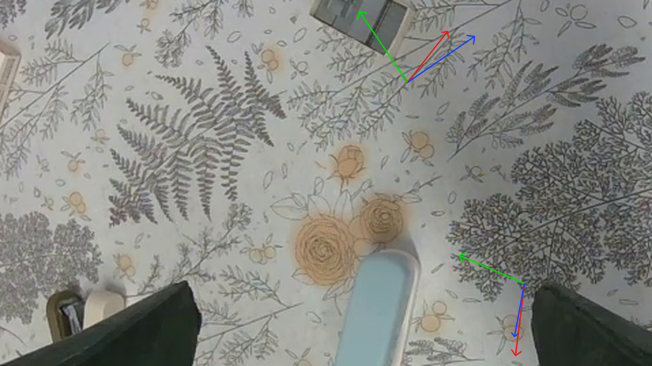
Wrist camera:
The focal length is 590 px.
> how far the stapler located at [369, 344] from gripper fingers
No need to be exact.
From the fingertips, the distance to the stapler located at [369, 344] comes to 172 millimeters.
